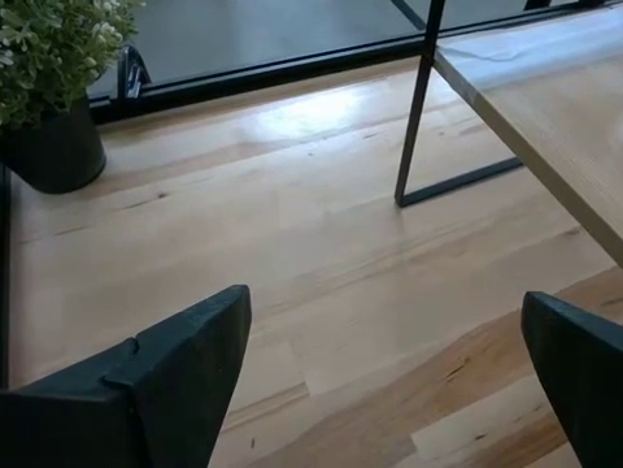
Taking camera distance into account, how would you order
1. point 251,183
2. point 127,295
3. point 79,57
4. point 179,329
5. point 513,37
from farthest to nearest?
1. point 251,183
2. point 127,295
3. point 79,57
4. point 513,37
5. point 179,329

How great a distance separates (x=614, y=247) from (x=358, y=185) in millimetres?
235

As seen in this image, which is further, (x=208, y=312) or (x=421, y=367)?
(x=421, y=367)

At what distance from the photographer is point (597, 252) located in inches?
13.00

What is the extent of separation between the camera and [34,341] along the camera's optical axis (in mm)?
302

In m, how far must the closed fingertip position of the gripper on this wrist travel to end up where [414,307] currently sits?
0.210

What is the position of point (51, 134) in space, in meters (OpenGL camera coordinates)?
(-0.184, 0.071, -0.318)

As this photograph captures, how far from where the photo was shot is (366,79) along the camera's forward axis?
1.541ft

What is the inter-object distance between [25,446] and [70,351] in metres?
0.290

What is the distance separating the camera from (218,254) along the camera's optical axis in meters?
0.340

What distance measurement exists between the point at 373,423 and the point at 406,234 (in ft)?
0.499

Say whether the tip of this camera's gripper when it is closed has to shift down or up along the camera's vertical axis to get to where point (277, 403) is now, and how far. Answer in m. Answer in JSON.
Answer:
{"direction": "down", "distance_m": 0.089}

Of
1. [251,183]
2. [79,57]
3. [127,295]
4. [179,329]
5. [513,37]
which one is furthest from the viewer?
[251,183]

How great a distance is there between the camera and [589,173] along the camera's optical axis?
18.3 centimetres

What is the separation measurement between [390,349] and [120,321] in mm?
191

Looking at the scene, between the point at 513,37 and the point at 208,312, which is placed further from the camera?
the point at 513,37

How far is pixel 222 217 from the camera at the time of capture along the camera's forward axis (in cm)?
36.1

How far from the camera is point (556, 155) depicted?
0.190m

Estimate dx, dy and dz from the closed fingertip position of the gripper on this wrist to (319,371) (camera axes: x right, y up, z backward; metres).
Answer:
(-0.015, -0.072, -0.175)

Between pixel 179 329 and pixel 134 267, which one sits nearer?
pixel 179 329

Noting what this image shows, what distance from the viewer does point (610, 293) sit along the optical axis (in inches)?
12.16

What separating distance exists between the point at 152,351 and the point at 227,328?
2.2cm

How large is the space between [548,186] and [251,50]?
38.7cm

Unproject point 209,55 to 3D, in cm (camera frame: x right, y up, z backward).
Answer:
(-11.0, 19.5, -47.3)

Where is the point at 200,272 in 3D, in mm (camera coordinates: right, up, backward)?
(-84, -29, -331)

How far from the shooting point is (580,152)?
191 mm

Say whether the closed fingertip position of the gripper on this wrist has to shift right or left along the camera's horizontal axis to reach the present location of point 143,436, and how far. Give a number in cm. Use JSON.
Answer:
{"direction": "left", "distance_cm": 4.6}
